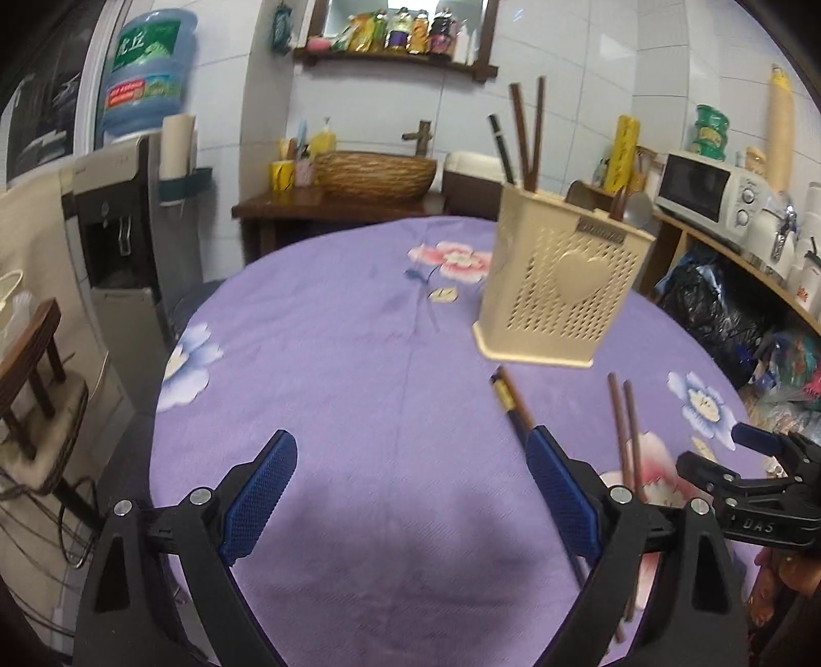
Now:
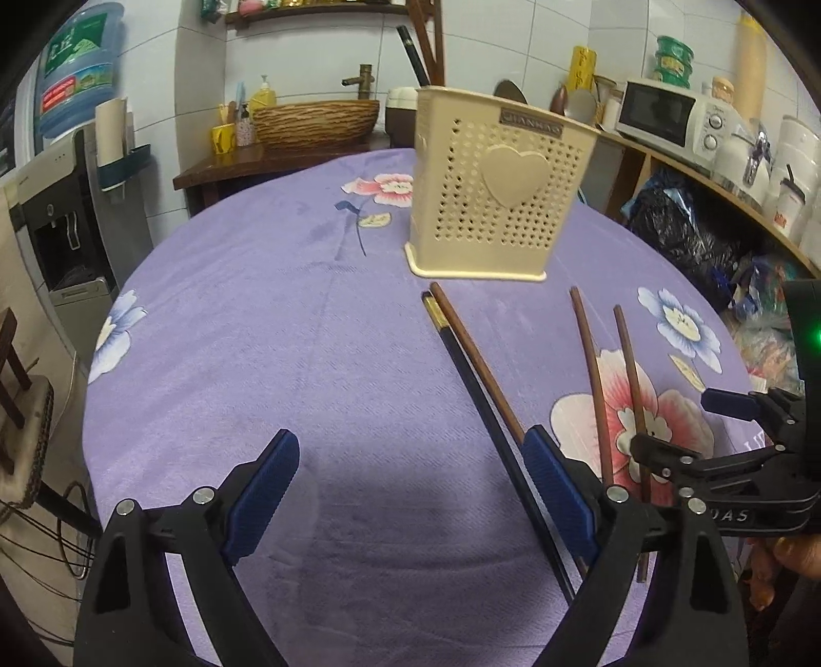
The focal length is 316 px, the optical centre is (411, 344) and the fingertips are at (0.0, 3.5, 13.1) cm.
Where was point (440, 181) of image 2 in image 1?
[519, 279]
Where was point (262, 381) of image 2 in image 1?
[351, 444]
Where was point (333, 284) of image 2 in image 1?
[412, 358]
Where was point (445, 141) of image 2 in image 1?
[529, 245]
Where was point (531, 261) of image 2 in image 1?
[583, 350]
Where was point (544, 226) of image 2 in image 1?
[598, 320]
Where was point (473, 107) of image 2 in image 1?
[556, 216]
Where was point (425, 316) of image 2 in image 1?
[494, 397]
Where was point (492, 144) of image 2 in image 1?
[567, 250]
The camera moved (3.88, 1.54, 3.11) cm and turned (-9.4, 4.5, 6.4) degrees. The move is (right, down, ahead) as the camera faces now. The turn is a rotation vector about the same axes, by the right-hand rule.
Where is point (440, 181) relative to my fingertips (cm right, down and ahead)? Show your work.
Match in image 1: (519, 279)
Lens distortion: too large to triangulate
Depth ≈ 19.9 cm
Right of the camera ≈ 2.0 cm
Down from the camera ≈ -11.4 cm
Offset = (right, down, depth) - fingertips = (2.0, -11.4, 19.9) - (0.0, 3.5, 13.1) = (2.0, -14.9, 6.8) cm
Between the fingers? no
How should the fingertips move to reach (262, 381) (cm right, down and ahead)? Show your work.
Match in image 1: (351, 444)
Lens distortion: too large to triangulate
Depth ≈ 16.7 cm
Right of the camera ≈ -8.6 cm
Down from the camera ≈ 2.1 cm
Offset = (right, down, depth) - fingertips = (-8.6, 2.1, 16.7) - (0.0, 3.5, 13.1) = (-8.6, -1.4, 3.6) cm
Between the fingers? no
